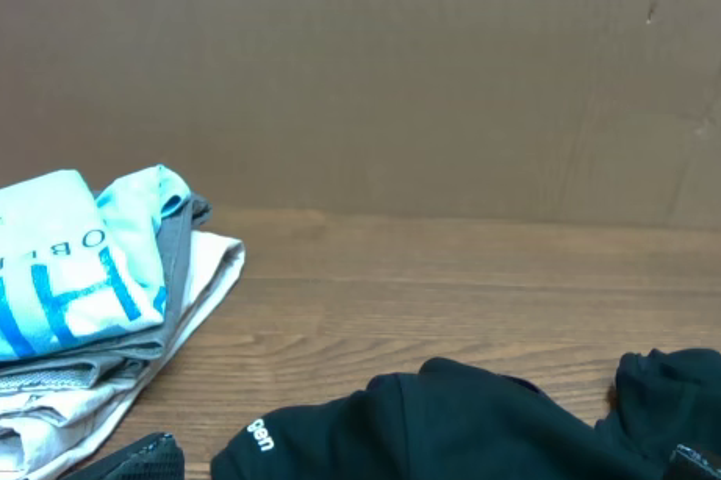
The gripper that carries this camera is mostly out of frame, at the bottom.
How far is the black cloth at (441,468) from the fingertips, broken down into sideways, up-down and forward-back, in meters?
Answer:
right 0.007 metres, down 0.092 metres, forward 0.086 metres
How far from the tips of my gripper is the white logo, in meters?
Answer:
0.210 metres
